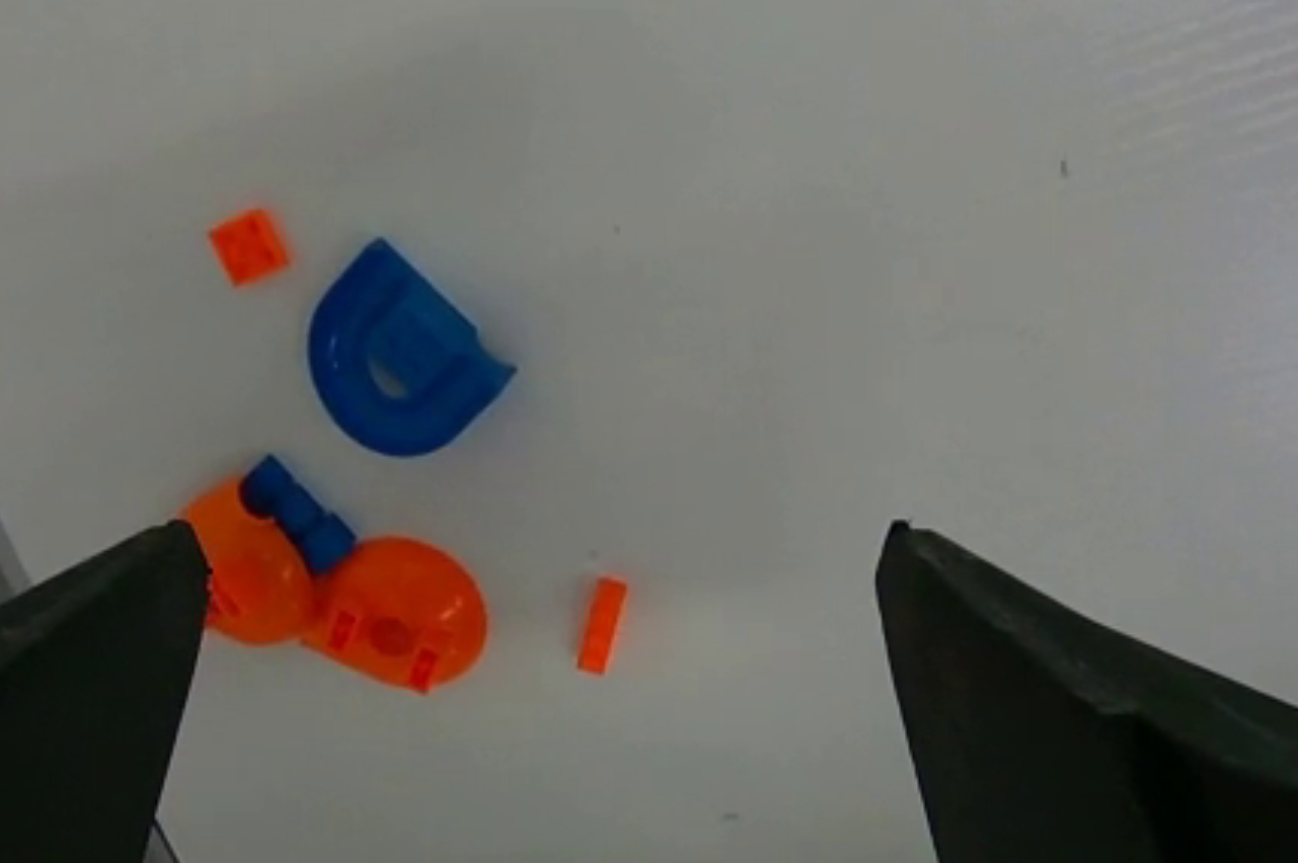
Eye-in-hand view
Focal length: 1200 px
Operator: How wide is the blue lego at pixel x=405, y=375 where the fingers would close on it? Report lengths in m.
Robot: Roughly 0.047 m.
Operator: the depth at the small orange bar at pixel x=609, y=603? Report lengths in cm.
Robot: Roughly 31.3 cm.
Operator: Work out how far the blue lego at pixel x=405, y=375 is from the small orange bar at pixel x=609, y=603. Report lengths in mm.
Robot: Roughly 81 mm.
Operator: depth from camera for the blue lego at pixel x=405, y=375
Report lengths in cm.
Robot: Roughly 28.9 cm.
